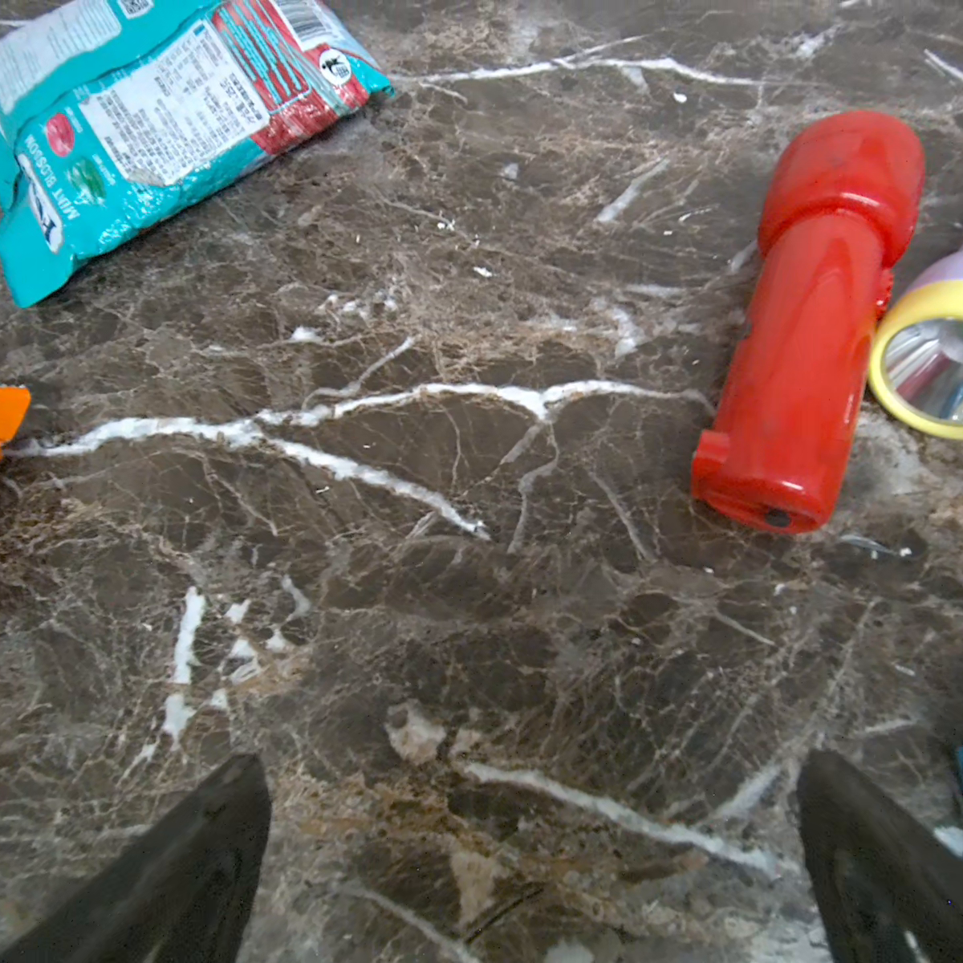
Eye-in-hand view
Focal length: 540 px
1. Distance and direction, both horizontal and vertical, from the gripper's aim to the outer red flashlight located at (x=840, y=209) (cm)? Tell me briefly.
9.3 cm right and 8.3 cm up should do it.
2. How far forward is the outer red flashlight located at (x=840, y=209), measured from the fingertips along where the gripper points (cm)? Tell me briefly.
That'd be 11.6 cm.
